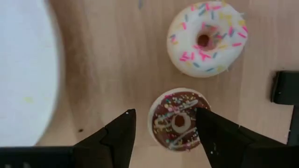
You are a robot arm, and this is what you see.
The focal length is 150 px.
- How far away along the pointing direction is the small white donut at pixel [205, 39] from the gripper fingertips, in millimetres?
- 14 millimetres or so.
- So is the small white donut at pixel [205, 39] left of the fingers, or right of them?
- It's right for the small white donut at pixel [205, 39].
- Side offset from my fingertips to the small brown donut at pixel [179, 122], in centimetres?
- Approximately 1.0 centimetres to the right.
